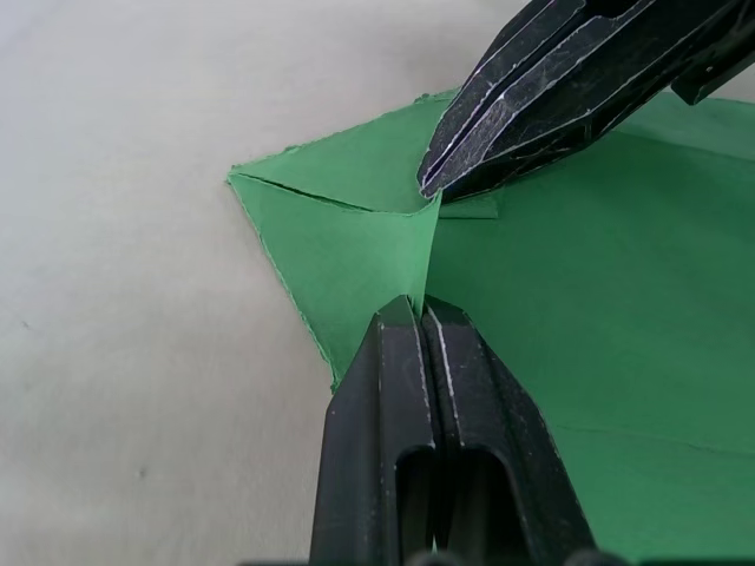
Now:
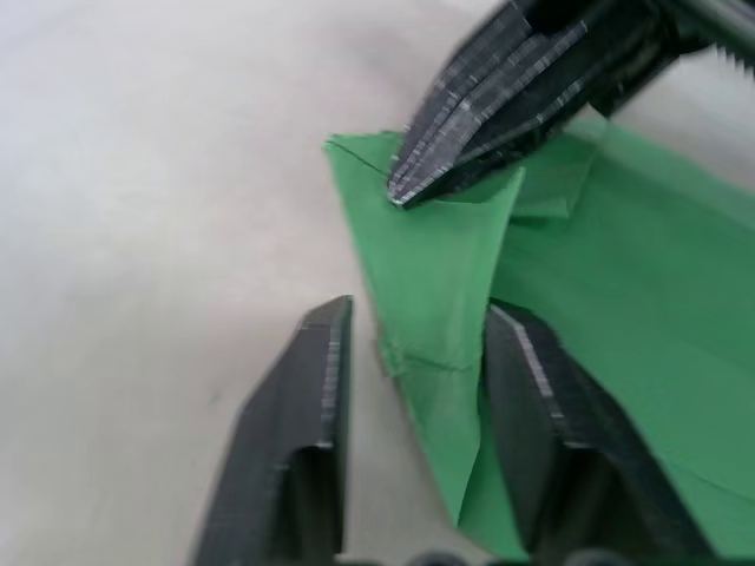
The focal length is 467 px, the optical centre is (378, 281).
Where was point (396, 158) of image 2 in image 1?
moved
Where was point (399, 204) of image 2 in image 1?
moved
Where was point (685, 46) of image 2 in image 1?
moved
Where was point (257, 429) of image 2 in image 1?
on the gripper
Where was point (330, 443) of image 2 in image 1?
on the gripper
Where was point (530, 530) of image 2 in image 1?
on the gripper
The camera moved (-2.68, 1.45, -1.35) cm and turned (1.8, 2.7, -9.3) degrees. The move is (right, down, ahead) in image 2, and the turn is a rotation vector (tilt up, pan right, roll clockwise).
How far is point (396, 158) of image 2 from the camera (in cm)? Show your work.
Same point in image 1: it moved, so can't triangulate
Depth ~ 12.2 cm
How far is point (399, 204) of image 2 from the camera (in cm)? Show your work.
Same point in image 1: it moved, so can't triangulate
Depth ~ 12.0 cm
